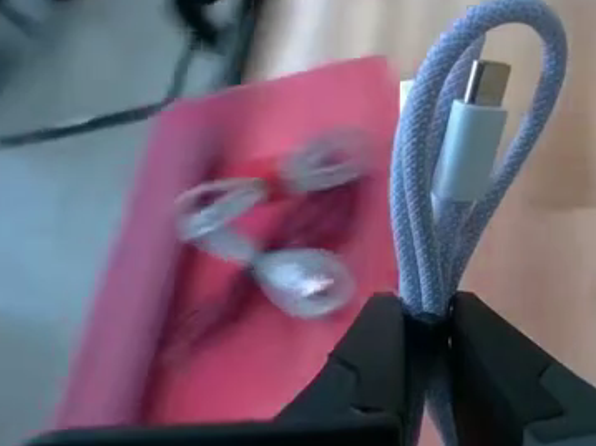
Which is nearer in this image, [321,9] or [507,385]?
[507,385]

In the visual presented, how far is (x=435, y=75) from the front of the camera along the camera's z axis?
86mm

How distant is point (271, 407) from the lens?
31.0cm

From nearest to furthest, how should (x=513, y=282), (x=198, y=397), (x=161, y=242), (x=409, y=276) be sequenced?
(x=409, y=276) < (x=513, y=282) < (x=198, y=397) < (x=161, y=242)

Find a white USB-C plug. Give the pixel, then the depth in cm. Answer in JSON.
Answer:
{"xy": [473, 116], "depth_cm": 9.0}

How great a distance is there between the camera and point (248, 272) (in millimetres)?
351

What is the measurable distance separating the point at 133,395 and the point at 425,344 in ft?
0.993

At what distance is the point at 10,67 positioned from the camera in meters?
3.192

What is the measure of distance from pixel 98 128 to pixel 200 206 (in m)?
2.191

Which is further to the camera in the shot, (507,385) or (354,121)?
(354,121)

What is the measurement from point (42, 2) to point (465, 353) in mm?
3757

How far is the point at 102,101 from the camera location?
2465mm

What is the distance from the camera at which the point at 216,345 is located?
354 millimetres

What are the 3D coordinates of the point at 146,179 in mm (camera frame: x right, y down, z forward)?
(-99, -29, 385)

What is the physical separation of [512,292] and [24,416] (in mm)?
1984

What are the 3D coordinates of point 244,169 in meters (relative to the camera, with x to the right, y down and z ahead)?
(-0.037, -0.039, 0.411)

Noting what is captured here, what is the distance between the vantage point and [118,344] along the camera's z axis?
1.169 ft

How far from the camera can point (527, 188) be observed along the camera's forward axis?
27.5 cm
